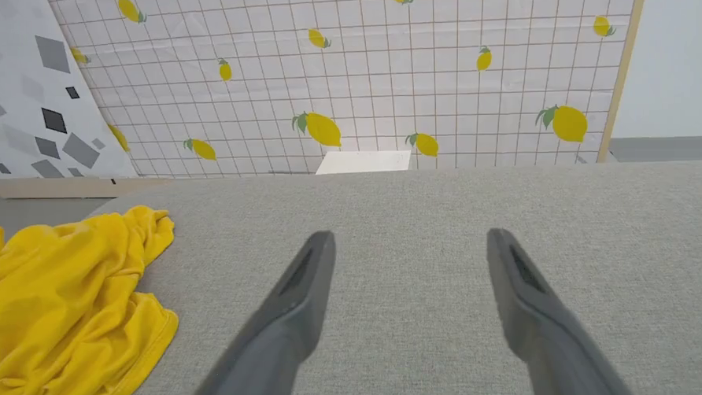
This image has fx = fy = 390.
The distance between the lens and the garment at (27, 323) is 23.2 centimeters.
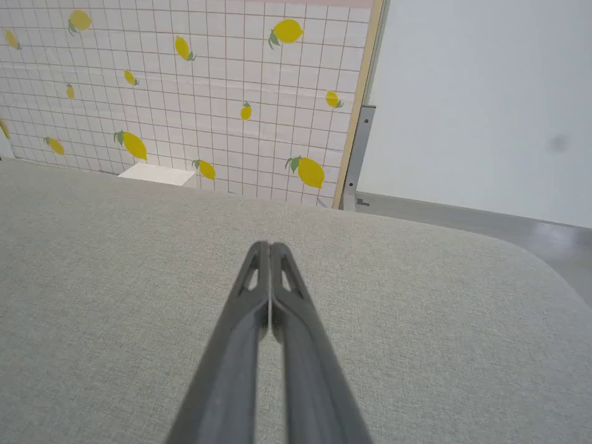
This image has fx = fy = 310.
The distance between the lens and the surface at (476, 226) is 112.2 centimeters.
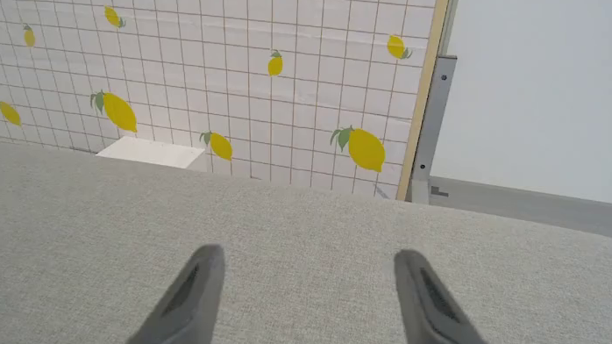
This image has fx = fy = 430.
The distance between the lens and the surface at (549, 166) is 102.9 centimeters.
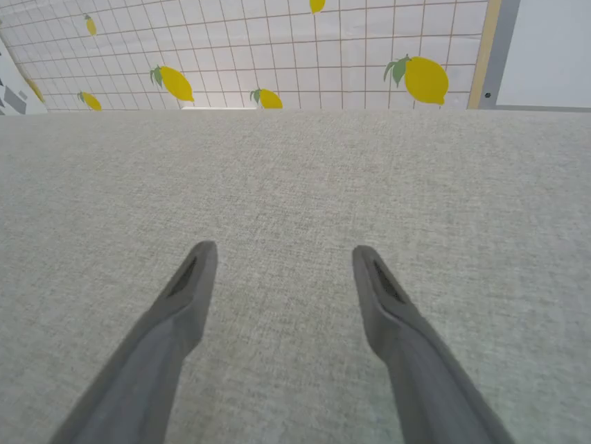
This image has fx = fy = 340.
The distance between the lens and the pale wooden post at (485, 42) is 59.5 centimeters.
